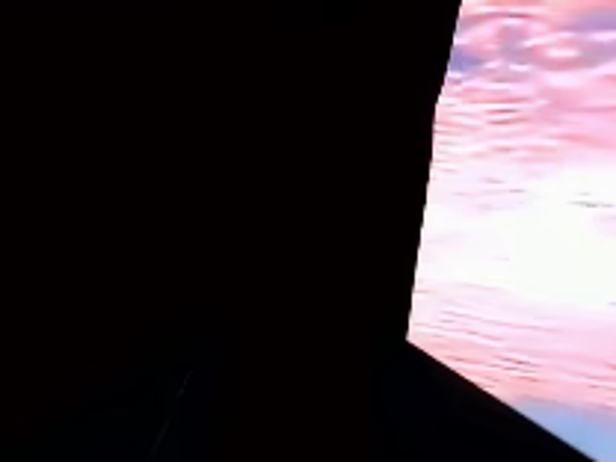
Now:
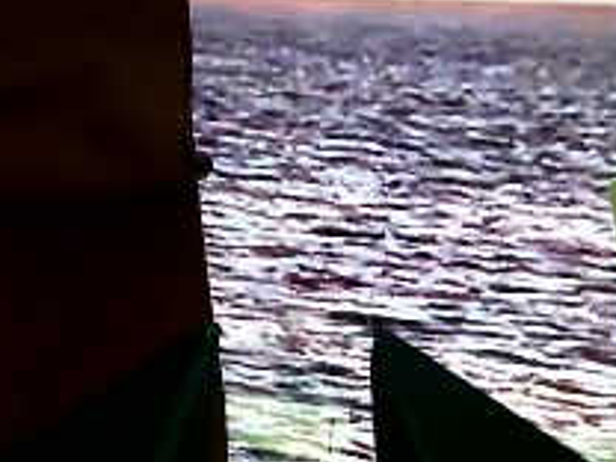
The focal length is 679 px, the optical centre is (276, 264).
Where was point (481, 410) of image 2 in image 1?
on the gripper
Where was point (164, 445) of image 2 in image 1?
on the gripper
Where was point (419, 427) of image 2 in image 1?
on the gripper
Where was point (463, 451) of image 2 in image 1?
on the gripper
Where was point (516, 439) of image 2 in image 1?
on the gripper
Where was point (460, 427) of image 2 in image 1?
on the gripper
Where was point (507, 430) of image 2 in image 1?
on the gripper
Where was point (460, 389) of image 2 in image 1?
on the gripper
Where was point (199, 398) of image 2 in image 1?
on the gripper
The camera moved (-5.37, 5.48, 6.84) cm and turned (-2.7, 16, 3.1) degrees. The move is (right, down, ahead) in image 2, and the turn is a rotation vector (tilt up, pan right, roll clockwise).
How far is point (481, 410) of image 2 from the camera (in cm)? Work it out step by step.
Match in image 1: it moves with the camera, so can't triangulate
Depth ≈ 11.7 cm
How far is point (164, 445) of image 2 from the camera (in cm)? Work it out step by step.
Match in image 1: it moves with the camera, so can't triangulate
Depth ≈ 12.0 cm
